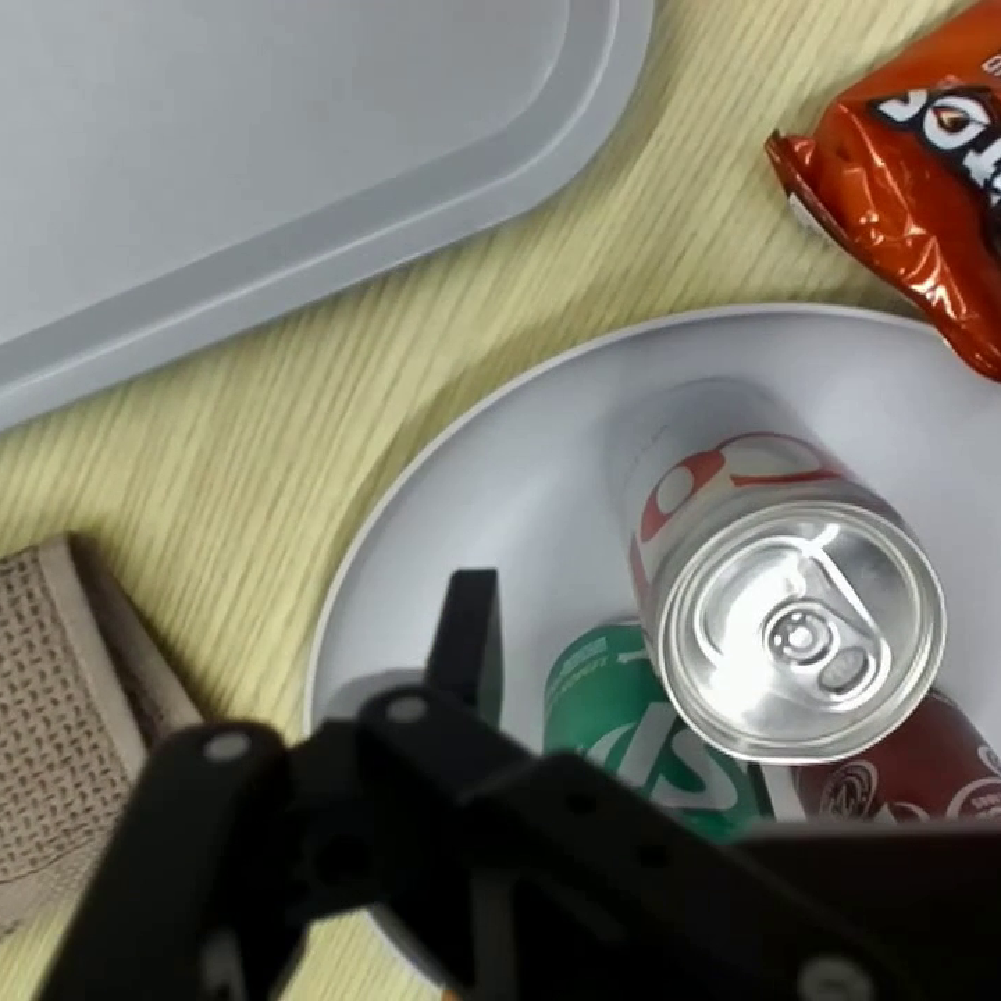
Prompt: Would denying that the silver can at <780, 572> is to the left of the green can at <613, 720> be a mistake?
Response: no

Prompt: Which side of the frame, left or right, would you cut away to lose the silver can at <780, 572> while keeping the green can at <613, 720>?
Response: right

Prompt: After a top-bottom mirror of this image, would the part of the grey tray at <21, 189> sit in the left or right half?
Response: left

